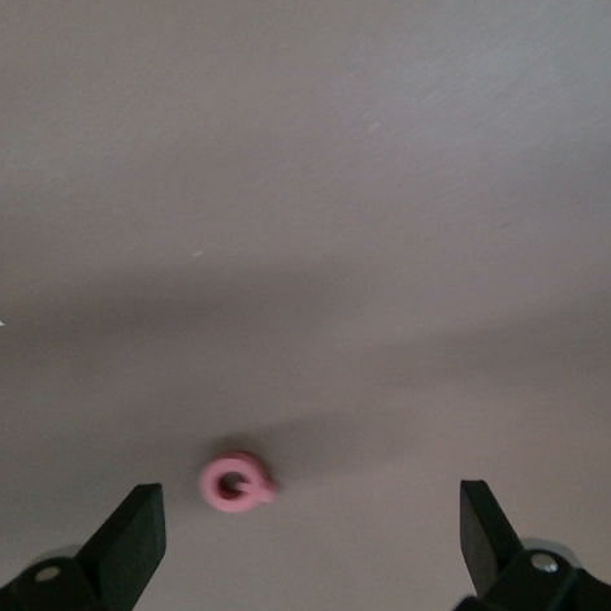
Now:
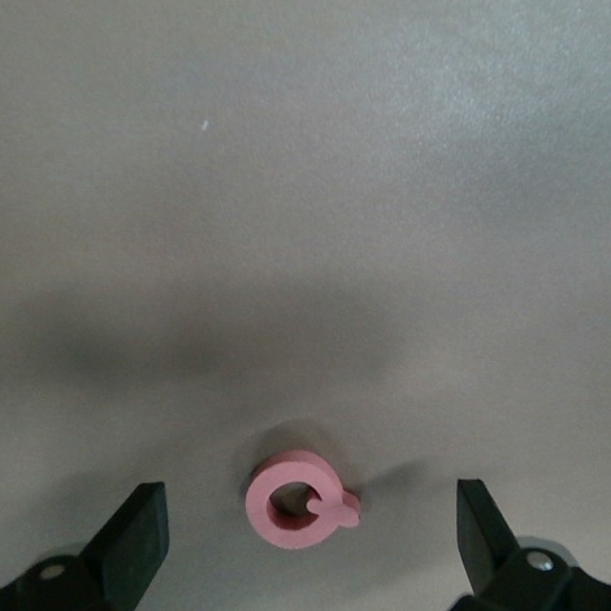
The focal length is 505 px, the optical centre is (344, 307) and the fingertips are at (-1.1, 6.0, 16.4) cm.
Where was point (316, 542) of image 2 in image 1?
[245, 509]
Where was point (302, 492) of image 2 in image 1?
[236, 477]
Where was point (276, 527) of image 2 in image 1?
[218, 497]
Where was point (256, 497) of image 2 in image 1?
[208, 478]
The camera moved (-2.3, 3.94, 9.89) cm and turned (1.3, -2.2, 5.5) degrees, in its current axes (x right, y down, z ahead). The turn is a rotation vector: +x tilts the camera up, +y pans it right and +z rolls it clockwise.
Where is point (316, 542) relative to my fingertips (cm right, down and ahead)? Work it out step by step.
Same point in image 1: (245, 509)
Lens distortion: small
With the camera's turn undone = (245, 509) rotated by (-1.3, 2.2, -5.5) degrees = (284, 529)
Shift in x = 284 - 316 = -32 px
Pixels from centre = 284 - 344 = -60 px
Depth = (focal length × move right - pixels from centre × move ahead) / shift = (505 × (-2.3) - (-60) × 9.89) / (-32) = (-1161.5 - (-593.4)) / (-32) = -568.1 / (-32) = 17.8 cm
Right of the camera = (x - centre x) × depth / focal length = (316 - 344) × 17.8 / 505 = -1.0 cm
Down from the camera = (y - centre y) × depth / focal length = (542 - 307) × 17.8 / 505 = 8.3 cm
Offset = (right, down, depth) - fingertips = (-1.0, 8.3, 17.8) - (-1.1, 6.0, 16.4) = (0.1, 2.3, 1.4) cm
Between the fingers? no
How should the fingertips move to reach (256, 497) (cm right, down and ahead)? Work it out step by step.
Same point in image 1: (208, 478)
Lens distortion: small, but the point shifts too little to triangulate reliably
Depth ≈ 16.9 cm
Right of the camera = (x - centre x) × depth / focal length = (256 - 344) × 16.9 / 505 = -2.9 cm
Down from the camera = (y - centre y) × depth / focal length = (497 - 307) × 16.9 / 505 = 6.4 cm
Offset = (right, down, depth) - fingertips = (-2.9, 6.4, 16.9) - (-1.1, 6.0, 16.4) = (-1.8, 0.4, 0.5) cm
Between the fingers? yes
